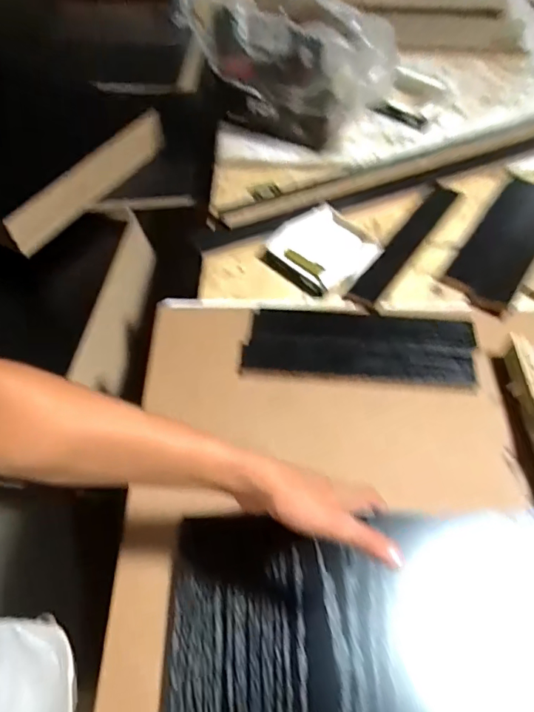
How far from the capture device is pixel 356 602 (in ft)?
1.631

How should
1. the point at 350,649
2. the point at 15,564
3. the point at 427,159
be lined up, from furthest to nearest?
1. the point at 15,564
2. the point at 427,159
3. the point at 350,649

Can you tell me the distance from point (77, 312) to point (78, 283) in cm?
6.2

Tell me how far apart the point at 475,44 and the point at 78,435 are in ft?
4.139

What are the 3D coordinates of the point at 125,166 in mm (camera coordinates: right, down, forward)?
(-283, -378, 1031)

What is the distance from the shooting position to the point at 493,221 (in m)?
0.880

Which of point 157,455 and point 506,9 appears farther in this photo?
point 506,9

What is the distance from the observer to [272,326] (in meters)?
0.695

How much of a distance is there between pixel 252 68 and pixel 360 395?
1.859 ft

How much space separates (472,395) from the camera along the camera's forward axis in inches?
25.19

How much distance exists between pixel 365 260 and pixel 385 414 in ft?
0.827

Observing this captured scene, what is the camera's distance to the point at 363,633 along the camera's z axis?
1.587 ft

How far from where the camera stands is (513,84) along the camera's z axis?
1.005 meters

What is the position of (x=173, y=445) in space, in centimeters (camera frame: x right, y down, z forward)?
(-7.1, 6.8, 39.2)

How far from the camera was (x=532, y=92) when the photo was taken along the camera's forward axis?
1.011 metres

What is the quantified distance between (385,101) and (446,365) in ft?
1.751

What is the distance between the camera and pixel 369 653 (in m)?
0.474

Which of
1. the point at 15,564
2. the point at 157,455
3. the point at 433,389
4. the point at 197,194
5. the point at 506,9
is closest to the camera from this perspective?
the point at 157,455

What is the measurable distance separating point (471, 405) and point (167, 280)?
704 millimetres

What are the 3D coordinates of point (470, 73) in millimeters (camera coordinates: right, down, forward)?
(465, -646, 1180)

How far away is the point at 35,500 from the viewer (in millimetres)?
1334

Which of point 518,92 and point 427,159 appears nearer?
point 427,159
